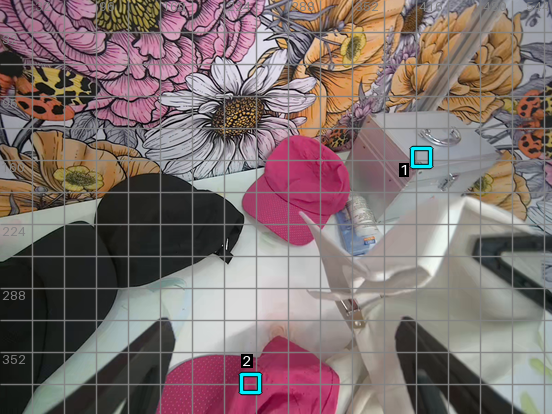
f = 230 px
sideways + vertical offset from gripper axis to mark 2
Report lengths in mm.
Left by 41 mm and down by 201 mm.
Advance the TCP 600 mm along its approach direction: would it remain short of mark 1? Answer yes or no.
No.
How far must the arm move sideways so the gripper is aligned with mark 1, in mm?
Right by 239 mm.
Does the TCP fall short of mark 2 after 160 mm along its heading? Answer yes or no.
No.
